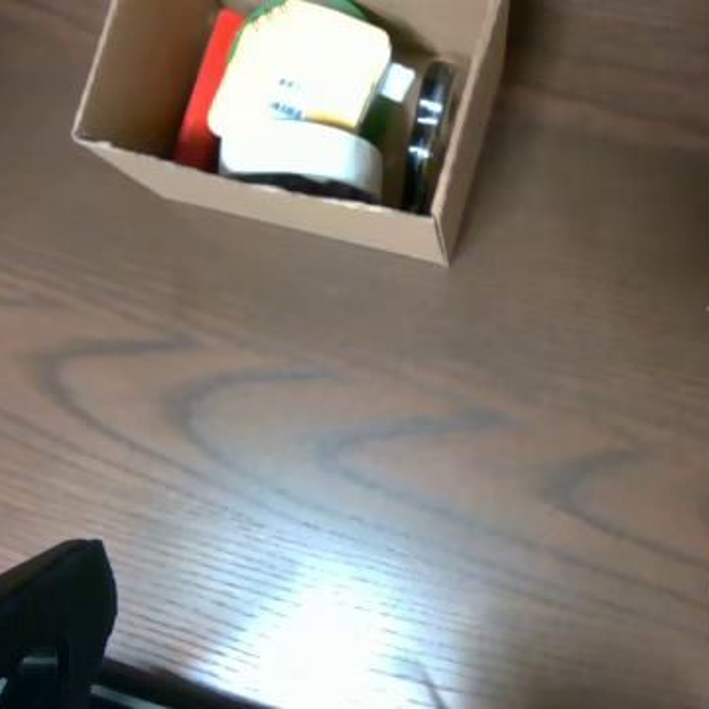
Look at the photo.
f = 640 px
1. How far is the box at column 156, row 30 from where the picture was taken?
Approx. 0.349 metres.
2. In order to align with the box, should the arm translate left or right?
Left.
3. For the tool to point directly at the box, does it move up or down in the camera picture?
Up.
